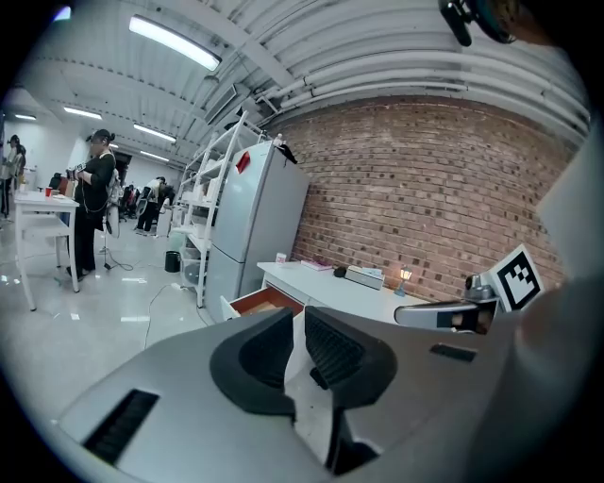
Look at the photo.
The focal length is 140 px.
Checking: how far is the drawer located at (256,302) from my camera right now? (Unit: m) 0.770 m
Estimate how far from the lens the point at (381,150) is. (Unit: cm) 99.4 cm
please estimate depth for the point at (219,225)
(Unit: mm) 1076 mm
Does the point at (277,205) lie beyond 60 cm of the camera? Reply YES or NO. YES
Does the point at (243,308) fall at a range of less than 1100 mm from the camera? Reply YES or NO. YES
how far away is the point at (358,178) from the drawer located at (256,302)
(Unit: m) 1.193 m
